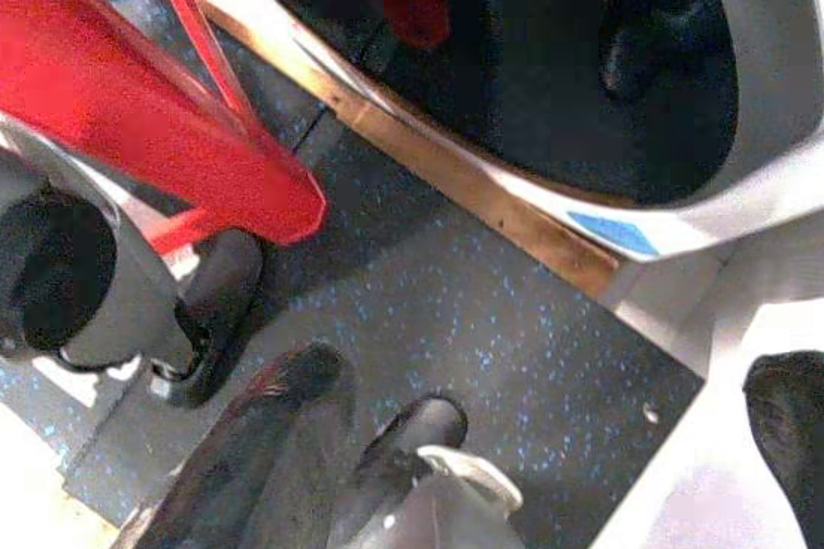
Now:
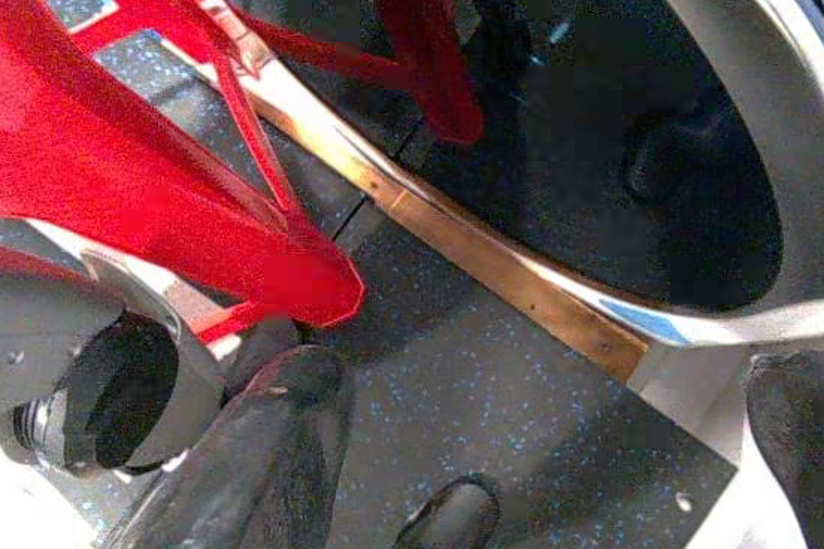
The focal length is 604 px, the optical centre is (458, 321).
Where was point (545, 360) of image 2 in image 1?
[513, 275]
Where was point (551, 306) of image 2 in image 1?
[520, 223]
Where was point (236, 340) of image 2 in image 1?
[194, 259]
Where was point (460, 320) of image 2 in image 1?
[426, 234]
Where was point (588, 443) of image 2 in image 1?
[556, 358]
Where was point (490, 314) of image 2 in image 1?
[457, 228]
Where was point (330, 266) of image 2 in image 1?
[288, 174]
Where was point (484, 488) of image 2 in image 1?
[452, 404]
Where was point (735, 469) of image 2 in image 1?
[702, 381]
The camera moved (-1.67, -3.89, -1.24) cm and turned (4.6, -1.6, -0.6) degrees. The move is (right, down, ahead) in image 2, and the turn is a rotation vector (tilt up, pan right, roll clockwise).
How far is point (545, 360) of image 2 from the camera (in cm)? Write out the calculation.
Same point in image 1: (513, 275)
Lens distortion: small
With the camera's turn undone = (513, 275) rotated by (-4.6, 1.6, 0.6) degrees = (530, 324)
Disparity in y = 324 - 360 = -36 px
Pixels from centre = 324 - 321 = 3 px
Depth = (focal length × move down - pixels from centre × move ahead) / disparity = (604 × (-3.89) - 3 × (-1.24)) / (-36) = (-2349.56 - (-3.72)) / (-36) = -2345.84 / (-36) = 65.2 cm
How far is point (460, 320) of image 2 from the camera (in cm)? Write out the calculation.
Same point in image 1: (426, 234)
Lens distortion: small
With the camera's turn undone = (426, 234) rotated by (-4.6, 1.6, 0.6) degrees = (444, 283)
Disparity in y = 283 - 320 = -37 px
Pixels from centre = 283 - 321 = -38 px
Depth = (focal length × move down - pixels from centre × move ahead) / disparity = (604 × (-3.89) - (-38) × (-1.24)) / (-37) = (-2349.56 - 47.12) / (-37) = -2396.68 / (-37) = 64.8 cm
